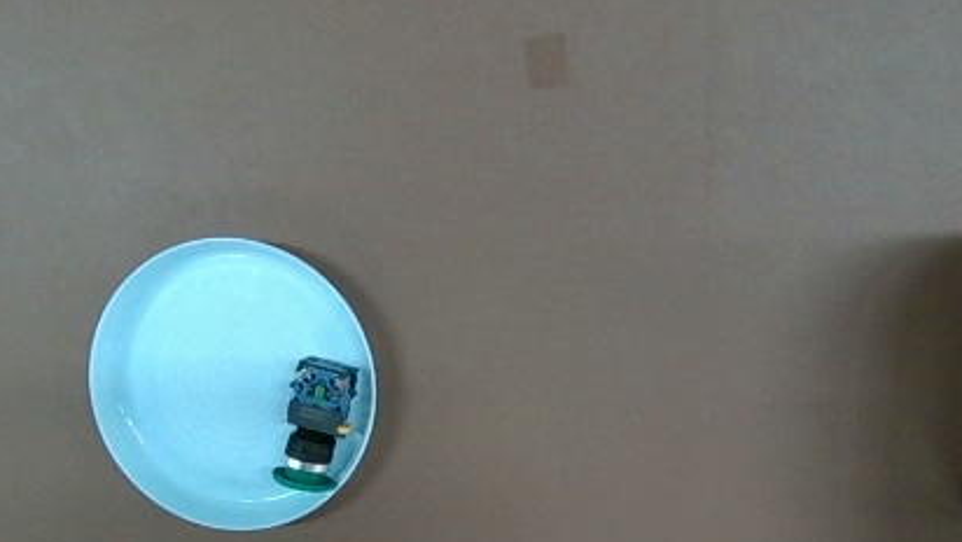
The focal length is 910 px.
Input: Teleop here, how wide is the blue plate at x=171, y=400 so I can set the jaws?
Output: 0.184 metres.
